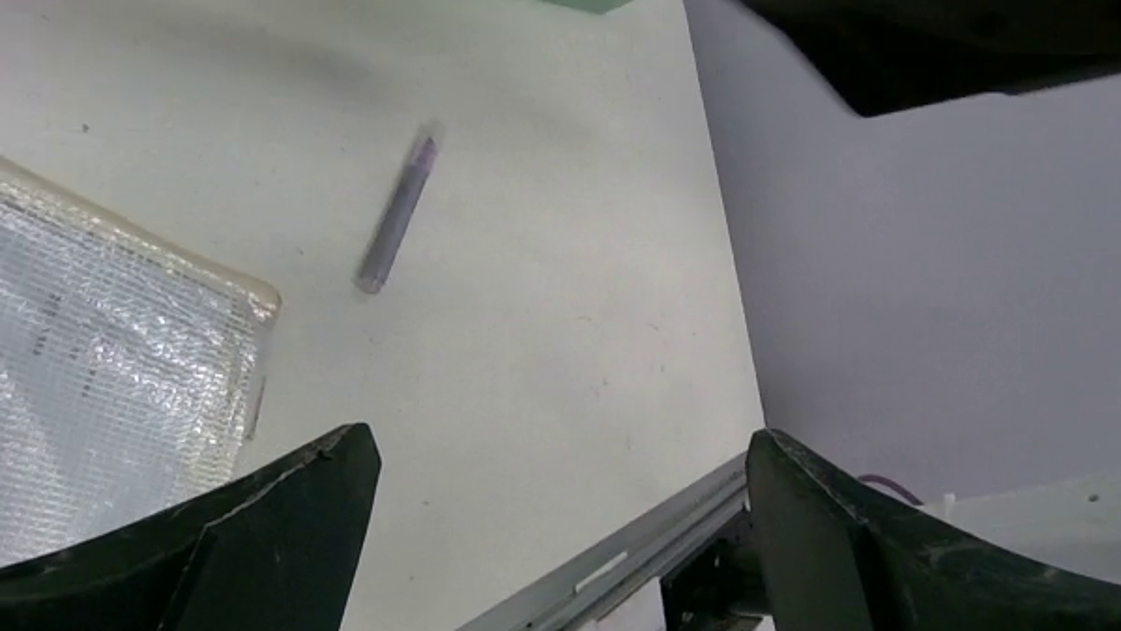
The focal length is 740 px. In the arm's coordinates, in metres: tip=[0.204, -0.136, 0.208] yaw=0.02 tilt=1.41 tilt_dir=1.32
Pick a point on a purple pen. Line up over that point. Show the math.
Purple pen: pixel (380, 257)
Where the gripper would land: (92, 517)
Gap right in the picture ≈ 0.103 m
Gap up in the picture ≈ 0.145 m
Picture right, in the arm's axes = (cos(yaw), sin(yaw)) = (cos(0.02), sin(0.02)) = (1.000, 0.020)
Picture up, in the arm's axes = (-sin(yaw), cos(yaw)) = (-0.020, 1.000)
Move = gap right × picture right + gap up × picture up = 0.103 × (1.000, 0.020) + 0.145 × (-0.020, 1.000) = (0.100, 0.147) m
New position = tip + move = (0.204, -0.136) + (0.100, 0.147) = (0.304, 0.011) m
Distance to move = √(0.100² + 0.147²) = 0.178 m
Lined up already (within 0.02 m)? 0.178 ≥ 0.02, so no
